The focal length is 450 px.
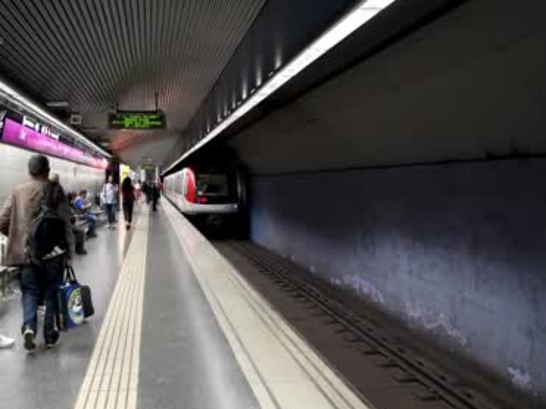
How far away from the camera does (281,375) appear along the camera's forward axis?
311 centimetres

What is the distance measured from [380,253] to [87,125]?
1016 cm

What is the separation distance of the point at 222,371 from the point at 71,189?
423 inches

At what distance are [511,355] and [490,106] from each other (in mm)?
2375

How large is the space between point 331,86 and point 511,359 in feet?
13.1

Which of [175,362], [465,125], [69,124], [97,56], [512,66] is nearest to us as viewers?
[175,362]

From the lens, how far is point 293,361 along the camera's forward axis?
11.0ft

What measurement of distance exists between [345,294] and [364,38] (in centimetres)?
528

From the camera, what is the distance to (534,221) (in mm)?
4497

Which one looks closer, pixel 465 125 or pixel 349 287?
pixel 465 125

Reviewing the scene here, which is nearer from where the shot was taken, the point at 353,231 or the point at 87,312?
the point at 87,312

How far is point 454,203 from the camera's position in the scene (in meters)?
5.71

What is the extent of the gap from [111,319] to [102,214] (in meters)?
12.4

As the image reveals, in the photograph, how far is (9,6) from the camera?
448 centimetres

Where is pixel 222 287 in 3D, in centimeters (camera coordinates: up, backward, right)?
(-105, -575, -65)

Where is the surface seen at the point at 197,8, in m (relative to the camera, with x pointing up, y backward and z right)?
(2.28, -5.17, -0.88)

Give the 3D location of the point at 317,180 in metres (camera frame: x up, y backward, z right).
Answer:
(0.53, -10.16, 0.92)

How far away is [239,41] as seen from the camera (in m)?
6.46

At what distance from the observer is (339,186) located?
9024mm

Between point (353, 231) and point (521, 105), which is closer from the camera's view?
point (521, 105)

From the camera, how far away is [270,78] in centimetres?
564

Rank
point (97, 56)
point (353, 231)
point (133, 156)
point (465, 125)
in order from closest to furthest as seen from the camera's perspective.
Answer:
1. point (465, 125)
2. point (97, 56)
3. point (353, 231)
4. point (133, 156)

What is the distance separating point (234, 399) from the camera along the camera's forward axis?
2.82m
